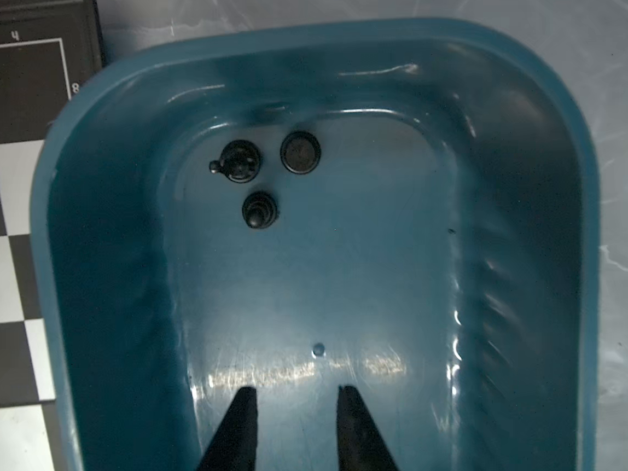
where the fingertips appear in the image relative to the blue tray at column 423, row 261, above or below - Below
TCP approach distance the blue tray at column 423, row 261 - 3.1 inches
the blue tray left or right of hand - Right
